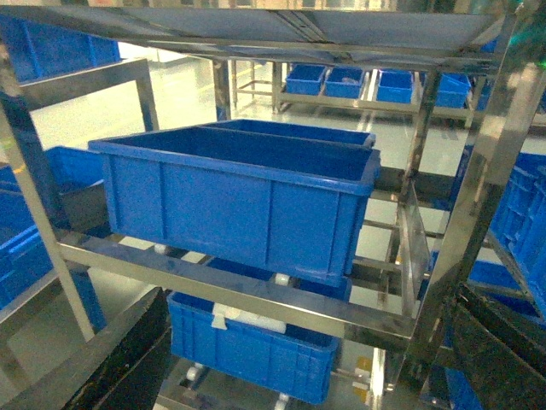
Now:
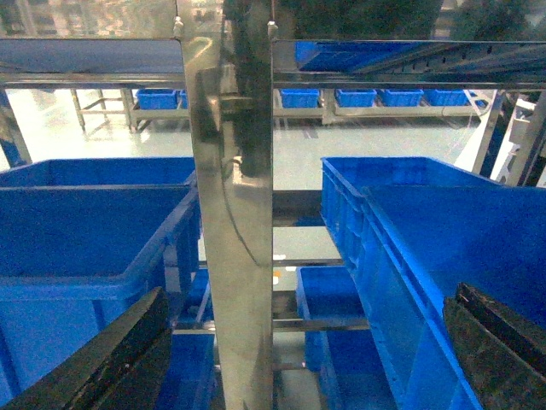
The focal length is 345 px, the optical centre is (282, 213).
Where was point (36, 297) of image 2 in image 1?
[304, 184]
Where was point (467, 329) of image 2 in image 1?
on the gripper
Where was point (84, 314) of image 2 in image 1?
[326, 204]
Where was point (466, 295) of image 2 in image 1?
on the gripper
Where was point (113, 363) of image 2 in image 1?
on the gripper
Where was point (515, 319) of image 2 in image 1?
on the gripper
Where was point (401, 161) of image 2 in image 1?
out of view
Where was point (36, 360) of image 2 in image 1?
[284, 231]
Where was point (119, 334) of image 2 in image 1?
on the gripper
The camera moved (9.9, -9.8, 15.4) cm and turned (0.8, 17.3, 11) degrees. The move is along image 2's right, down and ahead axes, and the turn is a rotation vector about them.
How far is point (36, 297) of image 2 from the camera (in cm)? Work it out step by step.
In image 1: (304, 184)
Lens distortion: small
Corrected for the turn = (304, 184) rotated by (-0.8, -17.3, -11) degrees = (193, 195)
Disparity in x = 193 - 36 = 157 px
Pixels from centre = 193 - 282 = -89 px
Depth = (focal length * move right - pixels from centre * move ahead) / disparity = (345 * 9.9 - (-89) * 15.4) / 157 = (3415.5 - (-1370.6)) / 157 = 4786.1 / 157 = 30.5 cm
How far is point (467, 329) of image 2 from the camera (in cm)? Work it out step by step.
In image 1: it moves with the camera, so can't triangulate
Depth: about 9.2 cm
